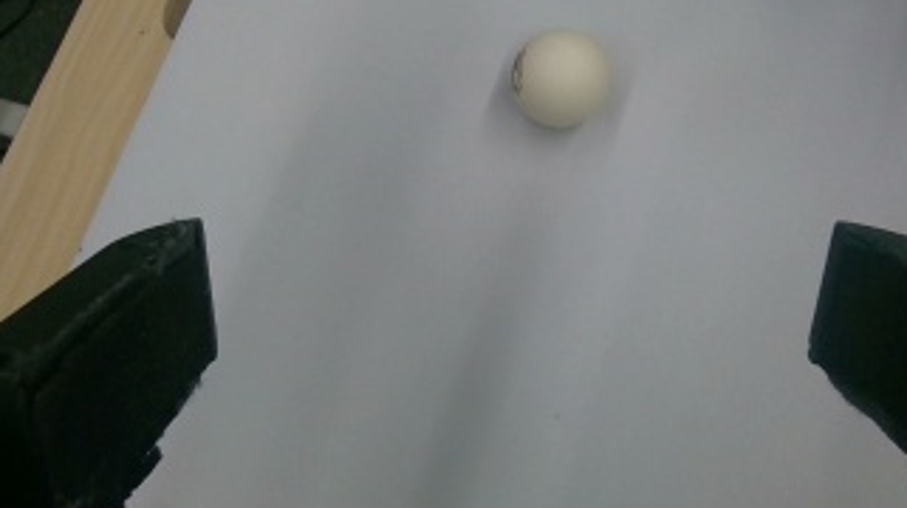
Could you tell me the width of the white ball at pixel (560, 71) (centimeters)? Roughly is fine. 4 cm.
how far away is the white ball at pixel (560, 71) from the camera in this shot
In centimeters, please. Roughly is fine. 24 cm.
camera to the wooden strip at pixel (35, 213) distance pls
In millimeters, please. 344 mm.
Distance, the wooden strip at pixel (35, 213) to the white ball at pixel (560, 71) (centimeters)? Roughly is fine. 30 cm.
